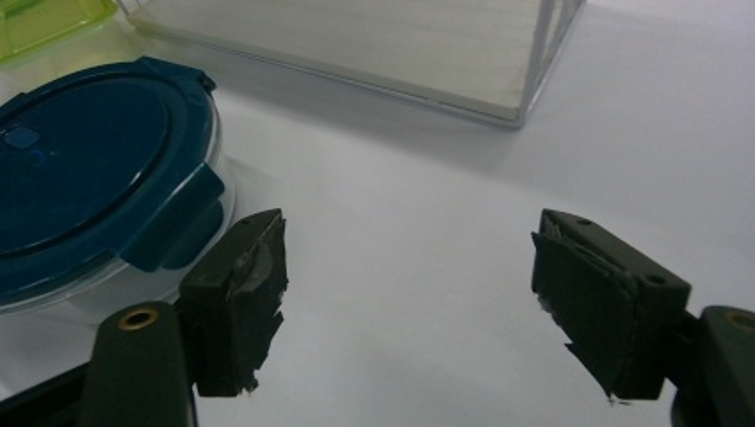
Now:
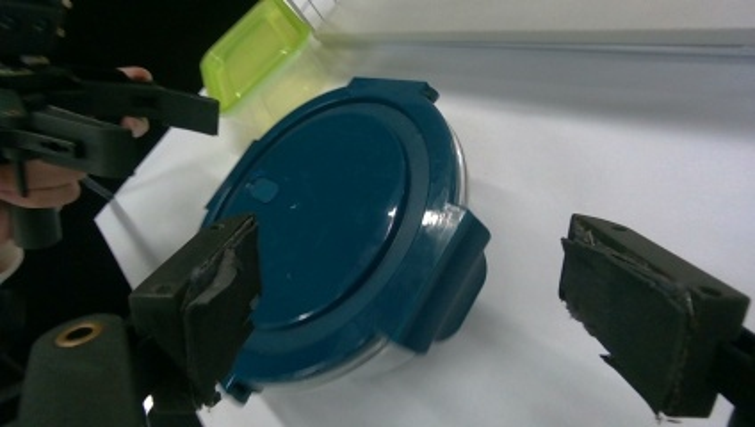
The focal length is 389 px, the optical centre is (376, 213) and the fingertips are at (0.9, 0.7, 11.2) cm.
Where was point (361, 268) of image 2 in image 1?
[106, 204]
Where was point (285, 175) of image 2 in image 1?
[50, 126]
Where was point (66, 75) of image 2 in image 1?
out of view
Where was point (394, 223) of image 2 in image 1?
[143, 172]
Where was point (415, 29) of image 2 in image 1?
[225, 37]
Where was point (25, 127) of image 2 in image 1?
out of view
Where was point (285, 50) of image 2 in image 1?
[85, 21]
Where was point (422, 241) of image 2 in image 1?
[163, 183]
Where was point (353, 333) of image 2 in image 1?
[83, 252]
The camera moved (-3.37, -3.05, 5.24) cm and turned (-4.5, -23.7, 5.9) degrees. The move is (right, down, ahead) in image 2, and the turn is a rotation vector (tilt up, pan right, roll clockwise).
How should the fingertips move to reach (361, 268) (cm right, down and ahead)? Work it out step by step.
Match in image 1: (106, 204)
Lens distortion: small
Corrected for the turn = (106, 204) rotated by (4.5, 23.7, -5.9) degrees = (298, 193)
Shift in y = 193 - 268 = -75 px
Pixels from centre = 193 - 213 = -20 px
Depth = (focal length * move down - pixels from centre * move ahead) / shift = (389 * (-3.05) - (-20) * 5.24) / (-75) = (-1186.45 - (-104.8)) / (-75) = -1081.65 / (-75) = 14.4 cm
Right of the camera = (x - centre x) * depth / focal length = (361 - 376) * 14.4 / 389 = -0.6 cm
Down from the camera = (y - centre y) * depth / focal length = (268 - 213) * 14.4 / 389 = 2.0 cm
Offset = (right, down, depth) - fingertips = (-0.6, 2.0, 14.4) - (0.9, 0.7, 11.2) = (-1.5, 1.3, 3.2) cm
Would the fingertips close on that exact spot? no
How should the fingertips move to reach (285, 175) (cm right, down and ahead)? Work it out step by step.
Match in image 1: (50, 126)
Lens distortion: small
Corrected for the turn = (50, 126) rotated by (4.5, 23.7, -5.9) degrees = (253, 135)
Shift in y = 135 - 175 = -40 px
Pixels from centre = 135 - 213 = -78 px
Depth = (focal length * move down - pixels from centre * move ahead) / shift = (389 * (-3.05) - (-78) * 5.24) / (-40) = (-1186.45 - (-408.72)) / (-40) = -777.73 / (-40) = 19.4 cm
Right of the camera = (x - centre x) * depth / focal length = (285 - 376) * 19.4 / 389 = -4.5 cm
Down from the camera = (y - centre y) * depth / focal length = (175 - 213) * 19.4 / 389 = -1.9 cm
Offset = (right, down, depth) - fingertips = (-4.5, -1.9, 19.4) - (0.9, 0.7, 11.2) = (-5.4, -2.6, 8.2) cm
Would the fingertips close on that exact spot? no
